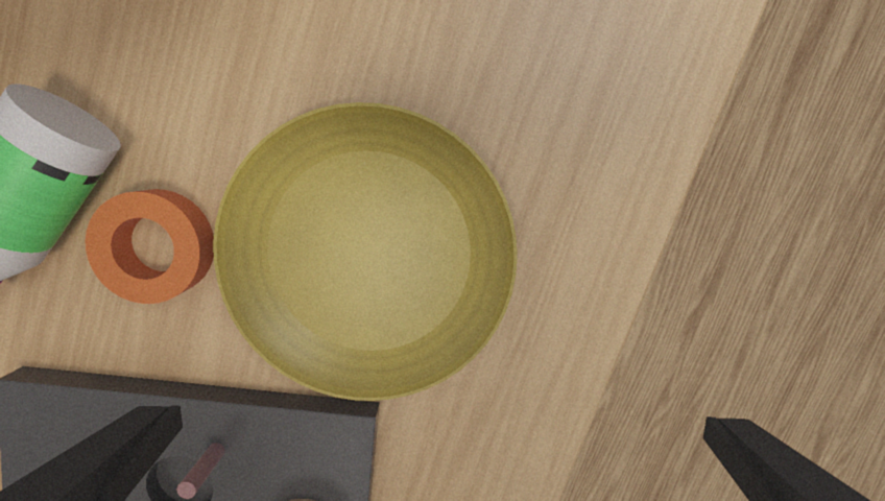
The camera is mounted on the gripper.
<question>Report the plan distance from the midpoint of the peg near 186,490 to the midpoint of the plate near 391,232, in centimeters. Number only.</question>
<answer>13.5</answer>
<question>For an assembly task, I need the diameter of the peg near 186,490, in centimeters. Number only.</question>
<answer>0.9</answer>
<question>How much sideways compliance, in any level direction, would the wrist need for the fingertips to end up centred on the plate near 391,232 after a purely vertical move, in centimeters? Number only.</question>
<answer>4.0</answer>
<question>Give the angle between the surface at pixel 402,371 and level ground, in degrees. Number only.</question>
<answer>29</answer>
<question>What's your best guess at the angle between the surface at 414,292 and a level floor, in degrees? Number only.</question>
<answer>0</answer>
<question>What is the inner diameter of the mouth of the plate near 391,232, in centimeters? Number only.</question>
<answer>15.3</answer>
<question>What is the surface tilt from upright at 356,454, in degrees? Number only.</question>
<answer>90</answer>
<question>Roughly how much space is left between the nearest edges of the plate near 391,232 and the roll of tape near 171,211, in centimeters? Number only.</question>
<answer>0.6</answer>
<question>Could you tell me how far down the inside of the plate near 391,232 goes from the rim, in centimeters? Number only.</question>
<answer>1.3</answer>
